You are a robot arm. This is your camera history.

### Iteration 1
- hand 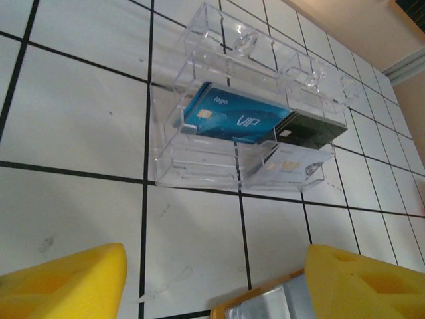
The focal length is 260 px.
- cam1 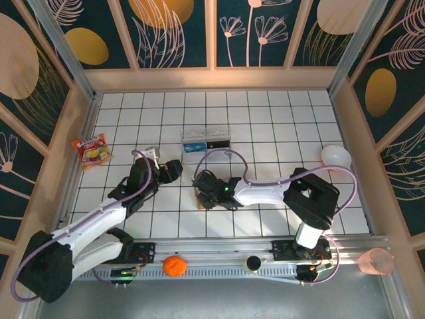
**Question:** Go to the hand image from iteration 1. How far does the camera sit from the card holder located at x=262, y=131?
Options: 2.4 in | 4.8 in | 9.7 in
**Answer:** 9.7 in


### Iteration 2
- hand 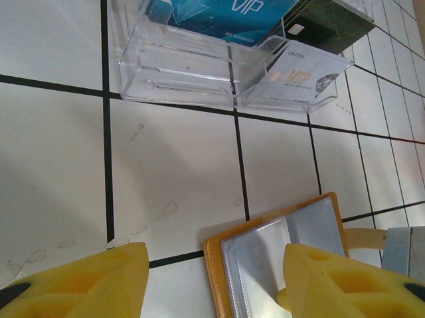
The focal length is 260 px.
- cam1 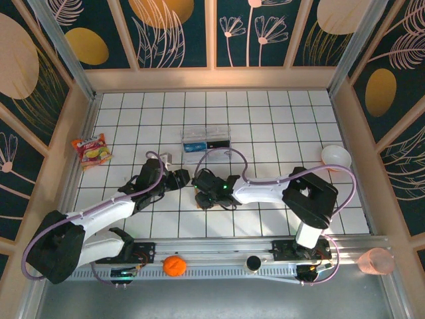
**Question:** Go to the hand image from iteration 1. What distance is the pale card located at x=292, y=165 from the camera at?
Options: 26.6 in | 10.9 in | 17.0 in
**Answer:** 10.9 in

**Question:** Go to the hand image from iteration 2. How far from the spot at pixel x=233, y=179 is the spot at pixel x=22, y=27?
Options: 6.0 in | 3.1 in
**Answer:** 6.0 in

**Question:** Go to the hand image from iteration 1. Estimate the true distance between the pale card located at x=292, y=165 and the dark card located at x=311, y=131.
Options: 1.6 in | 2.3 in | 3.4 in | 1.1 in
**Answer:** 1.6 in

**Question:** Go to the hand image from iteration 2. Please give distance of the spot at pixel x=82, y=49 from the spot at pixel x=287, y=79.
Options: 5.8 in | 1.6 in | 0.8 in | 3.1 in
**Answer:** 5.8 in

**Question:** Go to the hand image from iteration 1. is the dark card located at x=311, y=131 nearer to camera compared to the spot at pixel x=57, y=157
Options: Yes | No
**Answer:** No

